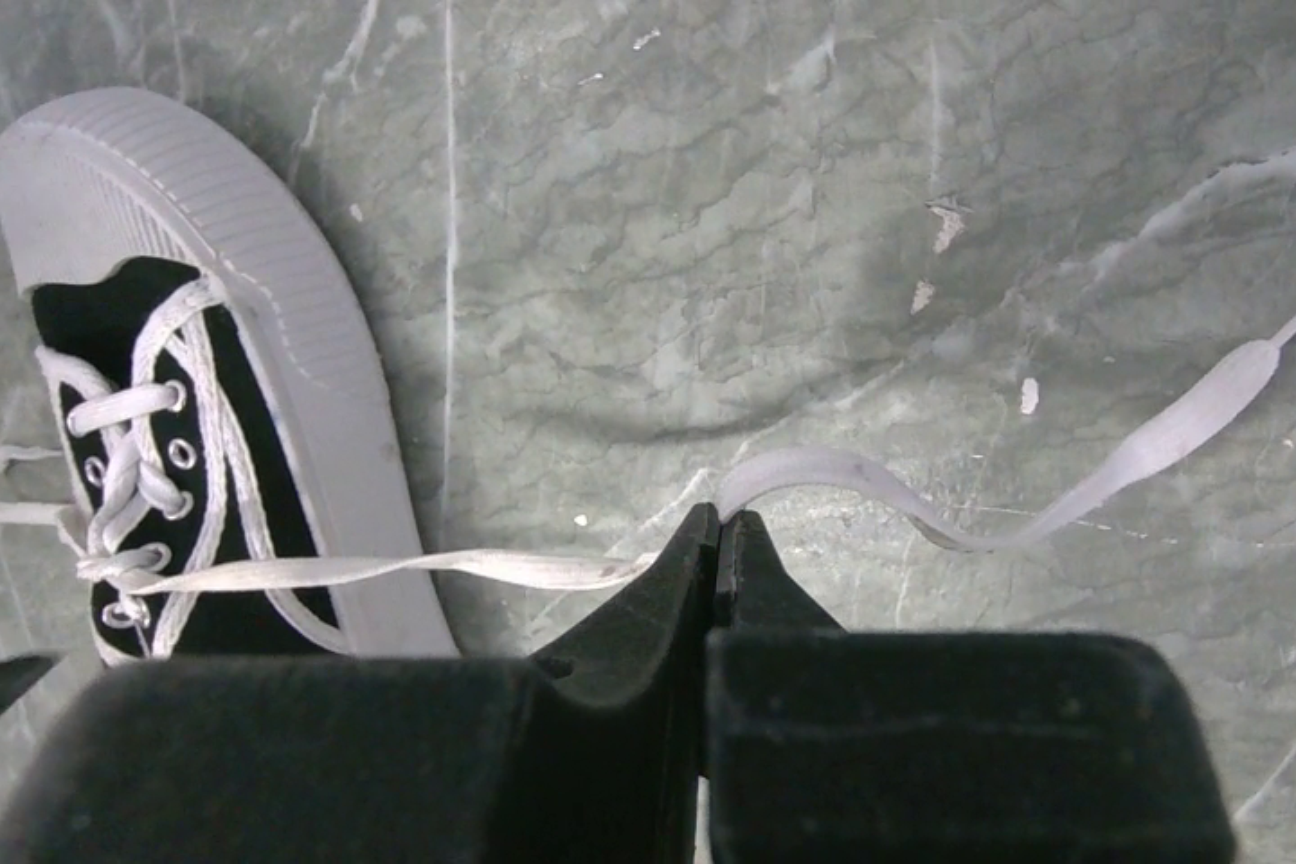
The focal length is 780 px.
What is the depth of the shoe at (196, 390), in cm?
21.4
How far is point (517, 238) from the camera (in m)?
0.204
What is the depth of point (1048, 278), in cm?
16.1
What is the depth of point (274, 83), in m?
0.216
